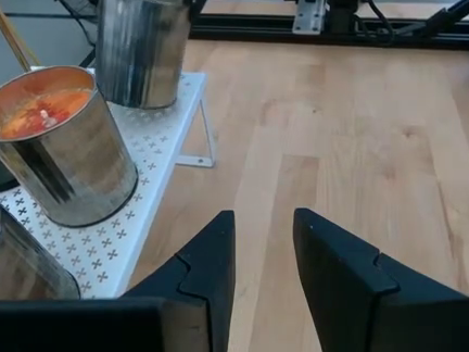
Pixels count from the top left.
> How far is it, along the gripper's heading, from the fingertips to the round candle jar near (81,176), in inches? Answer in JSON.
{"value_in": 4.4}
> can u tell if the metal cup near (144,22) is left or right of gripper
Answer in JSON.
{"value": "left"}
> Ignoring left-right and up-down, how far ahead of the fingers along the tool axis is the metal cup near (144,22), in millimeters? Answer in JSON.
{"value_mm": 187}
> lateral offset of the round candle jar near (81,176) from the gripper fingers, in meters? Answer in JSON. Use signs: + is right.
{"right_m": -0.105}
